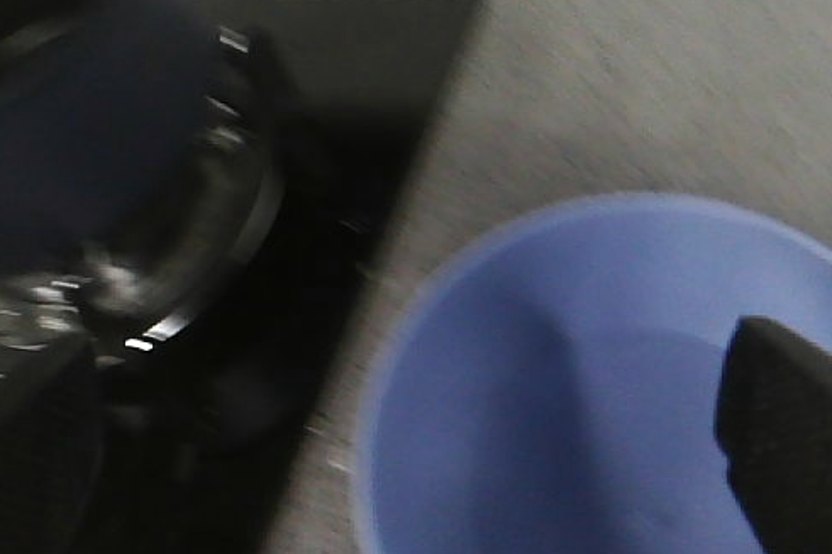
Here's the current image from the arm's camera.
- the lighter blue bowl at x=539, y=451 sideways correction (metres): 0.041 right
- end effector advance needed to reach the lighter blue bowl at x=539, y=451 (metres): 0.119
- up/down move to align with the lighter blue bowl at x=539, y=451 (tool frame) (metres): 0.111 down
